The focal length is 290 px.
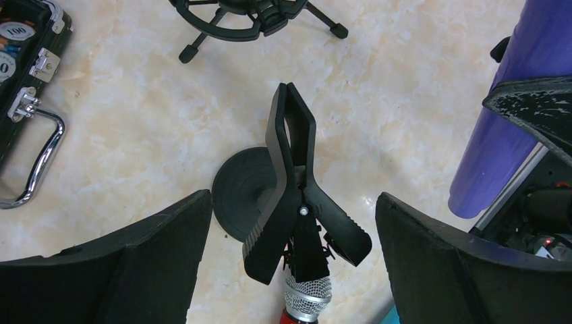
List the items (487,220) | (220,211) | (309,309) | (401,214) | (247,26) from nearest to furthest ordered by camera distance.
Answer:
(401,214) → (309,309) → (220,211) → (247,26) → (487,220)

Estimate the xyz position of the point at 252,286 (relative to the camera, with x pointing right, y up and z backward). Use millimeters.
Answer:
(-43, -140, -328)

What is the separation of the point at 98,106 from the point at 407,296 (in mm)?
341

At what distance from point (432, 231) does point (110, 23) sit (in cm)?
37.5

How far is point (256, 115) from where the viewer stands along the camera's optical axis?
340mm

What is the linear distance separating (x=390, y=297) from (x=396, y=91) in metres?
0.257

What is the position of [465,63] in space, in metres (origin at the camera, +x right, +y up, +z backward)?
(0.236, 0.133, -0.391)

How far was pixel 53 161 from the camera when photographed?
30.1cm

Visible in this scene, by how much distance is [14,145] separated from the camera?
0.294m

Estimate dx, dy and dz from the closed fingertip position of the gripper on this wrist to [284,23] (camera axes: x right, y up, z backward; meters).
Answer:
(-0.004, 0.105, -0.030)

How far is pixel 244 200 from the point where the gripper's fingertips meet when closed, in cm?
17.2

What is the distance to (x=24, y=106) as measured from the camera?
26.9 cm

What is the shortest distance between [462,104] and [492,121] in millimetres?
259

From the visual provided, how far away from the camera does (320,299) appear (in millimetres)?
290

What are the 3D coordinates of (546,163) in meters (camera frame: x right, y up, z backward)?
(0.349, -0.001, -0.393)

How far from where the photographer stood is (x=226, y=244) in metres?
0.325

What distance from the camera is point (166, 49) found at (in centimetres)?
32.7

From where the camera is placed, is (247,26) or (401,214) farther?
(247,26)

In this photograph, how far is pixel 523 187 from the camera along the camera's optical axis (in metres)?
0.387

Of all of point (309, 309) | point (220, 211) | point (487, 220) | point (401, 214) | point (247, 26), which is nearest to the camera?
point (401, 214)

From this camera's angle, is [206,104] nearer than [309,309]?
No

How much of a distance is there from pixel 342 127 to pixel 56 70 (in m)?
0.321

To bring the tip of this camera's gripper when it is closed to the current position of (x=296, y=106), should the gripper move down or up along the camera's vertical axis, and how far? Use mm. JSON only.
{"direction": "up", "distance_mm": 41}

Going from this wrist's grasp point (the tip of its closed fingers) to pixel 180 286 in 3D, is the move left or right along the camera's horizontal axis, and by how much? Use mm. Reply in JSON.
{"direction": "left", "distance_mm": 42}

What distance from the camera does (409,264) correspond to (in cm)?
10.5

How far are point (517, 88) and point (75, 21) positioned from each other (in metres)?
0.400

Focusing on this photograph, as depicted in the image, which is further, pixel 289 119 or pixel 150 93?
pixel 150 93
